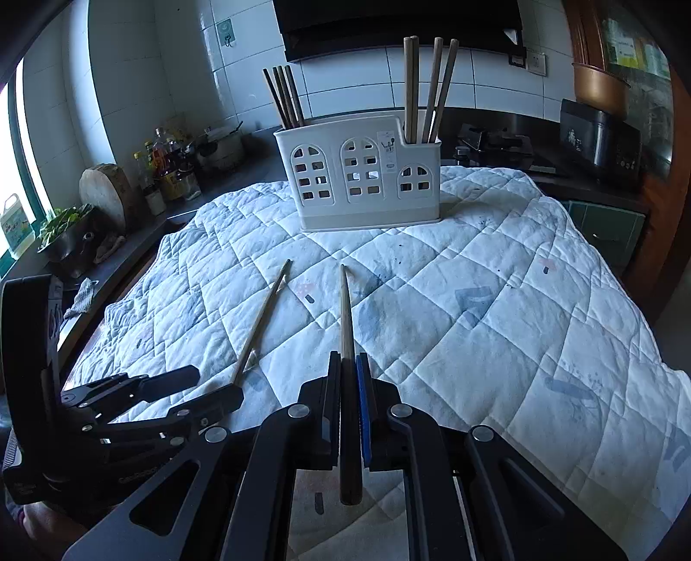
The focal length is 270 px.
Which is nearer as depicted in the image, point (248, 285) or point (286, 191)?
point (248, 285)

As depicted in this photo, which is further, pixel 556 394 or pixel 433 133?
pixel 433 133

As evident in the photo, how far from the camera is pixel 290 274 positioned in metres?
0.290

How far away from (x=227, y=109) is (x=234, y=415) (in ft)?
3.972

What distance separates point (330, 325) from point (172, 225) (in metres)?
0.738

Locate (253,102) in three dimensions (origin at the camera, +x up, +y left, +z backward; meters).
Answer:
(0.800, 0.380, -0.850)

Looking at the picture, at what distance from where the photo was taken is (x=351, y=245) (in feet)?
1.029

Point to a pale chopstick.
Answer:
[346,315]

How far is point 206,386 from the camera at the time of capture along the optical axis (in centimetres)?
19.7

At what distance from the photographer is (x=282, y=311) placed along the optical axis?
25.0cm

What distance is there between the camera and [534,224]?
29.1cm

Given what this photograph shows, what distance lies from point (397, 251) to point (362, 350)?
0.133 m

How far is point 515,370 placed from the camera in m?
0.163

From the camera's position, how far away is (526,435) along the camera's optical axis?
0.414 feet

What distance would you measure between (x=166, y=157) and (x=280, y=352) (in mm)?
887

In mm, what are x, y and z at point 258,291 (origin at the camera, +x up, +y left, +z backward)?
(2, 93, -277)

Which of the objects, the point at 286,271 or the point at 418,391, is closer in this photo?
the point at 418,391

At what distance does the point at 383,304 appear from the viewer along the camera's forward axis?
0.235 m
